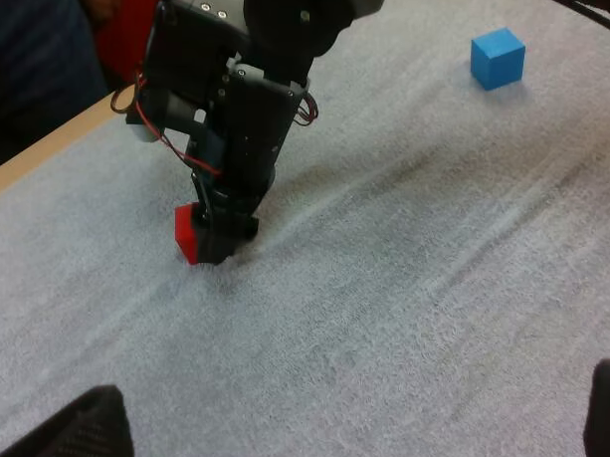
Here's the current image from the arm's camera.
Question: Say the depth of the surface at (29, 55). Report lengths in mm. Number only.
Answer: 734

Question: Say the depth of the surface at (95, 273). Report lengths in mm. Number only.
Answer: 554

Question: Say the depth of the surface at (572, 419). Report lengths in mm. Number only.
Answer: 389

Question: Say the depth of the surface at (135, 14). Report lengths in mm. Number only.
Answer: 1141

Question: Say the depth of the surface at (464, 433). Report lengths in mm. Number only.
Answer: 399

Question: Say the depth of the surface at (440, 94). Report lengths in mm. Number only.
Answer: 594

